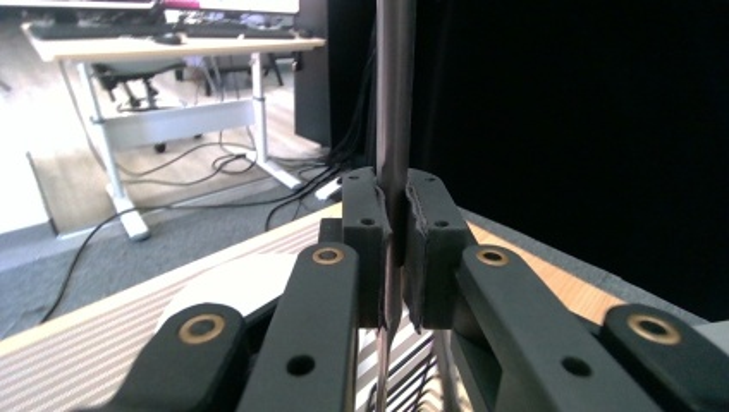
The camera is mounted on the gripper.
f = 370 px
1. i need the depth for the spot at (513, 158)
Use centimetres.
About 104.1 cm.
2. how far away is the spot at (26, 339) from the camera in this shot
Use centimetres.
About 38.9 cm.
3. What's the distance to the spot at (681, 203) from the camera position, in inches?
About 27.8 in.
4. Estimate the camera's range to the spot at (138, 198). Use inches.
About 72.4 in.
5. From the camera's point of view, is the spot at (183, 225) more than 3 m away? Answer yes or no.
No.
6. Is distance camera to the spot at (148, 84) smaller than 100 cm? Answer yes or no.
No.
